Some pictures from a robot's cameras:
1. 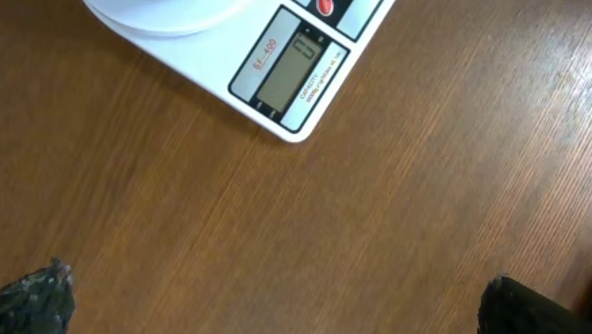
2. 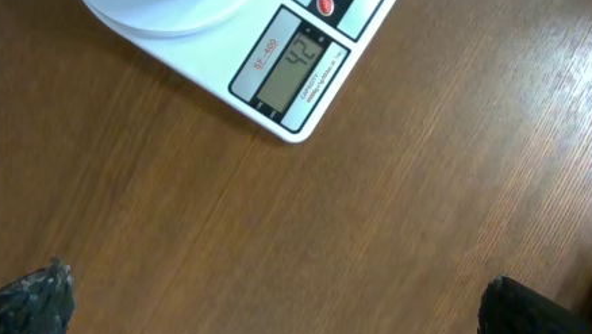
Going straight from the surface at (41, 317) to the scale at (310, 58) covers 24 centimetres.
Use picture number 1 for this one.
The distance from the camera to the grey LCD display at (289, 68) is 29 centimetres.
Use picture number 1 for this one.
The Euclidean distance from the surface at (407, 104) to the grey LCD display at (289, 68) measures 9 centimetres.
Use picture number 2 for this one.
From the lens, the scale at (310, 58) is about 29 centimetres away.
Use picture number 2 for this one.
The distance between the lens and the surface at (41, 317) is 8 centimetres.
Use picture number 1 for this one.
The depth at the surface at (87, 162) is 31 centimetres.
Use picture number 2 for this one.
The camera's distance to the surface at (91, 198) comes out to 31 centimetres.
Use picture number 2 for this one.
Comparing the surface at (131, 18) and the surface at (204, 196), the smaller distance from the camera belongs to the surface at (131, 18).
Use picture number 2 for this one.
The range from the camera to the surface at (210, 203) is 31 centimetres.
